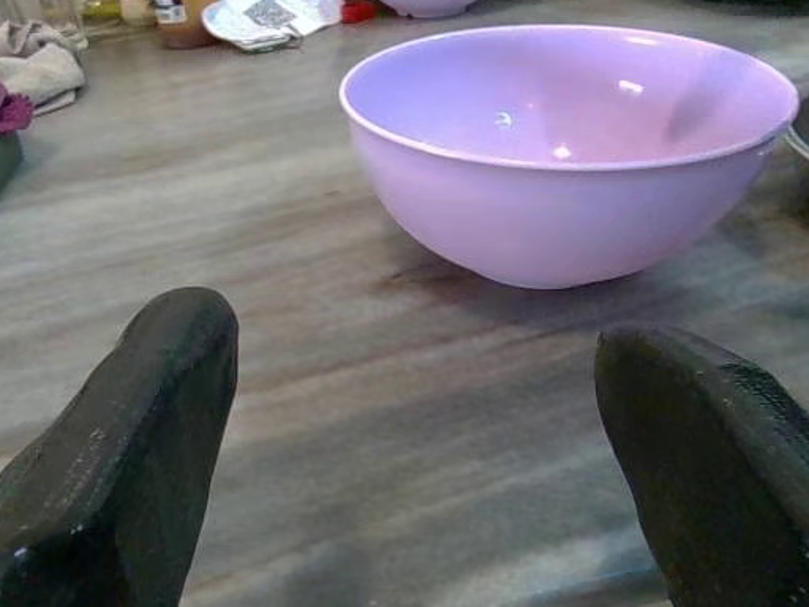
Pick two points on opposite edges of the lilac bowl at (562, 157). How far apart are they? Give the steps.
Real size ≈ 11.0 cm
Opposite edges: (361, 157), (763, 157)
Size in the image = 763 - 361 = 402 px
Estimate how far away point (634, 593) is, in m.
0.14
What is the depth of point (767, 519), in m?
0.06
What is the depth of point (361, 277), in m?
0.24
